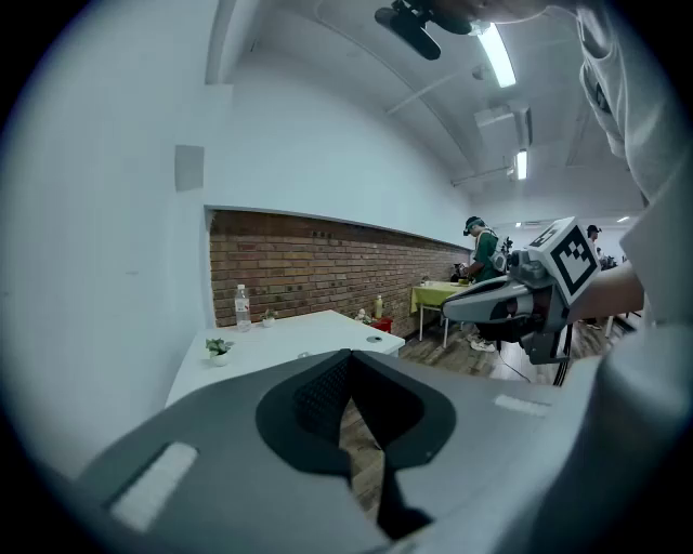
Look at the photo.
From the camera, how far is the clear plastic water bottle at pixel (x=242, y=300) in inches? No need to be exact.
The distance between the camera and the clear plastic water bottle at pixel (x=242, y=300) comes out to 26 inches.
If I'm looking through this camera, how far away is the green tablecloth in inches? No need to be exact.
From where the picture was taken, the green tablecloth is about 71 inches away.
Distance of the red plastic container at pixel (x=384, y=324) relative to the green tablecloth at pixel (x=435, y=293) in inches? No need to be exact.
Straight-line distance, the green tablecloth at pixel (x=435, y=293) to the red plastic container at pixel (x=384, y=324): 32 inches.
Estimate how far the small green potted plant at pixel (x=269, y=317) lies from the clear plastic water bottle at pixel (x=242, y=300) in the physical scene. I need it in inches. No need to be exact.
The small green potted plant at pixel (x=269, y=317) lies at a distance from the clear plastic water bottle at pixel (x=242, y=300) of about 6 inches.
